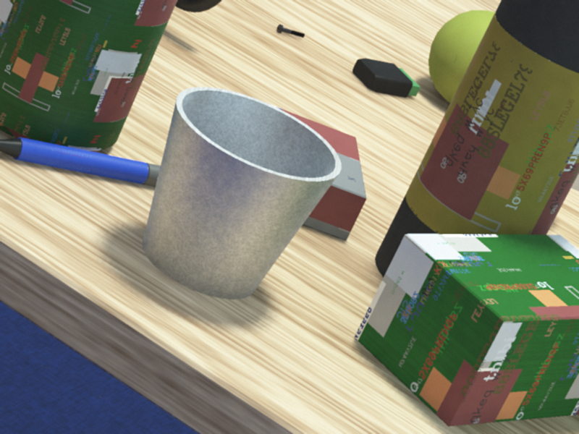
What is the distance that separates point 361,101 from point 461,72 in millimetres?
75

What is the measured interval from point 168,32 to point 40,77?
0.259 m

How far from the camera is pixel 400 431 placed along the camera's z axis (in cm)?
104.9

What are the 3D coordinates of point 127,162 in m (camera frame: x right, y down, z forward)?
(-0.083, -0.028, 1.161)

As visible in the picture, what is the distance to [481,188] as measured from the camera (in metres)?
1.154

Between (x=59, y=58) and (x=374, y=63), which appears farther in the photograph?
(x=374, y=63)

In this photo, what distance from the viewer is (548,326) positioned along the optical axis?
107.7 cm

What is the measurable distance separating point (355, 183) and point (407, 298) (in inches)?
5.53

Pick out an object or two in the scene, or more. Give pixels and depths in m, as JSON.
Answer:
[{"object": "bolt", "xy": [289, 31], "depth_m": 1.473}, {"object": "plug", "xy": [385, 78], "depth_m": 1.444}]

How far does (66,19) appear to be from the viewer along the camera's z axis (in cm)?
112.5

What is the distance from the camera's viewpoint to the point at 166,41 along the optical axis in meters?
1.372

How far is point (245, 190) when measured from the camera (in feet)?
3.463

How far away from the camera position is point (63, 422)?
237.2cm

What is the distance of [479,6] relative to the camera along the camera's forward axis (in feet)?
5.638

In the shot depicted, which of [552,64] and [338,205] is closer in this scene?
[552,64]

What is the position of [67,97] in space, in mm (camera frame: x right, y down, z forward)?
(-112, -60, 1142)

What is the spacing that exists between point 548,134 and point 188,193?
195mm
